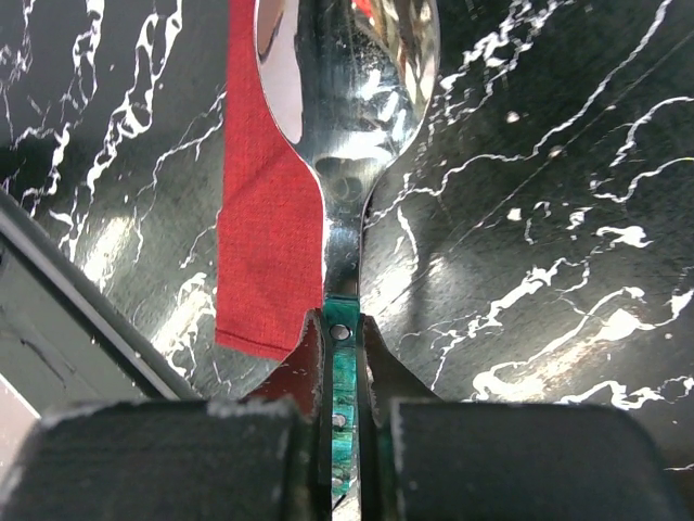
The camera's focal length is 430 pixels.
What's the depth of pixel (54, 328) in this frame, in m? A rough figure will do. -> 0.36
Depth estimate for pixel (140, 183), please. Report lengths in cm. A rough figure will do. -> 29
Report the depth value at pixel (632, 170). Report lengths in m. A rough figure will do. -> 0.20
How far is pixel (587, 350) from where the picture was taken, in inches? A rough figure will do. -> 9
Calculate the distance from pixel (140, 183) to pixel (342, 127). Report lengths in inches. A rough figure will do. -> 9
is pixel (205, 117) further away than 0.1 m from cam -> yes
